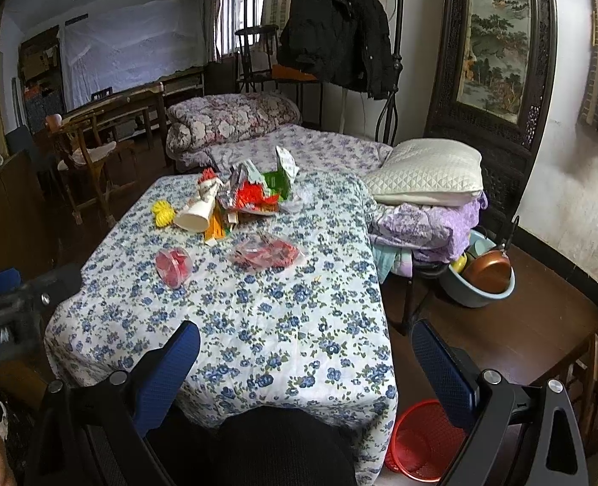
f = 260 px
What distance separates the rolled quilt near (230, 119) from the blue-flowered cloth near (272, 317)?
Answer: 137.3 centimetres.
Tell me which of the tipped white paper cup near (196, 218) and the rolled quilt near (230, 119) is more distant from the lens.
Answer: The rolled quilt.
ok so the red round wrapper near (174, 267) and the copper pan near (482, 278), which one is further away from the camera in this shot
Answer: The copper pan.
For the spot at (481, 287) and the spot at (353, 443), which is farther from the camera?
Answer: The spot at (481, 287).
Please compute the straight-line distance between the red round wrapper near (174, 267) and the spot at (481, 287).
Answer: 99.5 centimetres.
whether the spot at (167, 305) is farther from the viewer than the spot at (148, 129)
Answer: No.
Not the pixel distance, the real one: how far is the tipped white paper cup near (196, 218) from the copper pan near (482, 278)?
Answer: 94.8 centimetres.
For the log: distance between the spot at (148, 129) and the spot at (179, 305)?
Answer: 283.4 centimetres.
